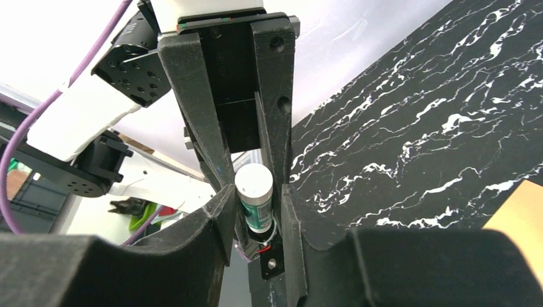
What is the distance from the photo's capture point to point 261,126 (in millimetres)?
165

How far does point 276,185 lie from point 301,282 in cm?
8.5

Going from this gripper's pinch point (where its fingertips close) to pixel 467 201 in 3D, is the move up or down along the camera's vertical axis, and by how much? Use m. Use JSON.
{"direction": "down", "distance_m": 0.043}

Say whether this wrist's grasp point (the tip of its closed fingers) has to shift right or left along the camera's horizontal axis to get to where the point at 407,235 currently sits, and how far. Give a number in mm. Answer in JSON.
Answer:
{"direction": "right", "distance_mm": 24}

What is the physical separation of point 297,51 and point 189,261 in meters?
0.643

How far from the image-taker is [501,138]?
0.380 metres

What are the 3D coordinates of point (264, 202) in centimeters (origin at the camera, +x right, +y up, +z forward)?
(-0.4, -2.4, 14.6)

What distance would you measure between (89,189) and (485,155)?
564mm

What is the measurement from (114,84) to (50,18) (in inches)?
18.26

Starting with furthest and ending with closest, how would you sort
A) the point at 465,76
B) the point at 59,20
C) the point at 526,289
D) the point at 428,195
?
the point at 59,20, the point at 465,76, the point at 428,195, the point at 526,289

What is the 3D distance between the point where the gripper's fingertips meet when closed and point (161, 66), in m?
0.152

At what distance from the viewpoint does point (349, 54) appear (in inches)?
26.14

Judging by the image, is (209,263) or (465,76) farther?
(465,76)

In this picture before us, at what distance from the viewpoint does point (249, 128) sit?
19.7 centimetres

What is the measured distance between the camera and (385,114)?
1.778 ft

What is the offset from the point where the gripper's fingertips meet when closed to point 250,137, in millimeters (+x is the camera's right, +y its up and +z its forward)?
(-8, 32, 54)

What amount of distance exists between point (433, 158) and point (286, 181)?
361 mm

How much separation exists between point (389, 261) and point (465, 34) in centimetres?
62.0

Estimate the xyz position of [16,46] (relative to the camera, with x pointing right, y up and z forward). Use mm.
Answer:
(-535, 230, 576)

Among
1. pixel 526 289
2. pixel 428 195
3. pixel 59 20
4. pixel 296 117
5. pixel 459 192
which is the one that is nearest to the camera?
pixel 526 289

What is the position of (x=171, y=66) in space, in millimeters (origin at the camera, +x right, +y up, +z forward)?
(-51, 45, 140)

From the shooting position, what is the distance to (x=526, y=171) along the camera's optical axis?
0.344 metres

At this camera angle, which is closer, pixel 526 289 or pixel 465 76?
pixel 526 289

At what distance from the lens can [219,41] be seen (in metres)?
0.151

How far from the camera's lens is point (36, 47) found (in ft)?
1.907

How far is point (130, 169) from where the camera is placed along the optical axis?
1.421 ft

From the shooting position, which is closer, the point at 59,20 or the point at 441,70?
the point at 441,70
